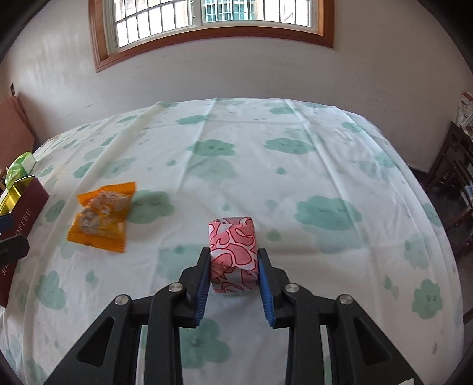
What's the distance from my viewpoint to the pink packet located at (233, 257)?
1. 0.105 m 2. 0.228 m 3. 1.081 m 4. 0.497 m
1
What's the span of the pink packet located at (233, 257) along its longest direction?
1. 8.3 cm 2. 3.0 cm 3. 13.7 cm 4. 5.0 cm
4
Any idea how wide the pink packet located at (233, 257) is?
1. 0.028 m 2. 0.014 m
1
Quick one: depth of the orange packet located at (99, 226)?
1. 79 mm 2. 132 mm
2
